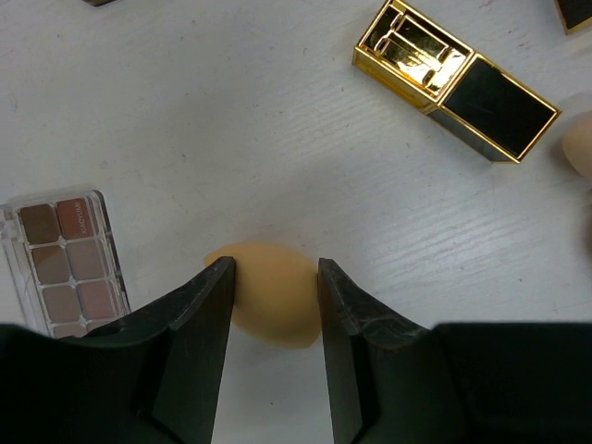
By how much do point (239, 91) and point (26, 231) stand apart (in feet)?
0.428

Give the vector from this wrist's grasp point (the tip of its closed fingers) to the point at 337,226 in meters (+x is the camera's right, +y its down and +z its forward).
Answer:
(0.027, -0.016, 0.016)

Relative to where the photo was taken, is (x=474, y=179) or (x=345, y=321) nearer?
(x=345, y=321)

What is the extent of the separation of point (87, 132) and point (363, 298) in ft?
0.500

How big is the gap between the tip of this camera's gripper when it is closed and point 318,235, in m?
0.028

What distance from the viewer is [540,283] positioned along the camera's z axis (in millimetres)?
158

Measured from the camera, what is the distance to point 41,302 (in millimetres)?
190

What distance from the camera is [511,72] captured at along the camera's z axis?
0.476ft

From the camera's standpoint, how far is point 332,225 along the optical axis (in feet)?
0.542

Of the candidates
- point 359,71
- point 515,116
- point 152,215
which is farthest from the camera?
point 152,215

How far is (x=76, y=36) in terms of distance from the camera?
0.165 m

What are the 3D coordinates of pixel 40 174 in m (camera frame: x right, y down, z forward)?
(-0.124, -0.026, 0.179)

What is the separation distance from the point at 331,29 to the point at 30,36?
14.0cm

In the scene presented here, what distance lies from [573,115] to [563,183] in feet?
0.090

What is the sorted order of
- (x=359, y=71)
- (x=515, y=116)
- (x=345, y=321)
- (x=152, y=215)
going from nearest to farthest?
(x=345, y=321) → (x=515, y=116) → (x=359, y=71) → (x=152, y=215)

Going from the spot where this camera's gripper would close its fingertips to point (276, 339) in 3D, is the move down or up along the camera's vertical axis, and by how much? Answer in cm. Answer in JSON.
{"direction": "down", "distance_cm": 3.4}

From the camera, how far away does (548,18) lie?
14.0 cm

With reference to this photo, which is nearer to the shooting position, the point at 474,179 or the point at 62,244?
the point at 474,179

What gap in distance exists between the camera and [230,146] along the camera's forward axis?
16.5 cm

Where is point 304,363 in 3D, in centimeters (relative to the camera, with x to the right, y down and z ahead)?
(0.8, 6.8, 17.9)

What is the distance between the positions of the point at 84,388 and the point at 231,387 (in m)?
0.153

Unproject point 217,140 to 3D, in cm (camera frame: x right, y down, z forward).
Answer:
(-3.2, -3.9, 16.5)

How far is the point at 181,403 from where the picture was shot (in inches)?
3.00

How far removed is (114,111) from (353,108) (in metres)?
0.111

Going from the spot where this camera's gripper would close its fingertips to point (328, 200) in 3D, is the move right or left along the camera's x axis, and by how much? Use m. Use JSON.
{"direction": "right", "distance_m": 0.023}

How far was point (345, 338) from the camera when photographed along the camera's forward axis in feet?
0.240

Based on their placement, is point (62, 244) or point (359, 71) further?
point (62, 244)
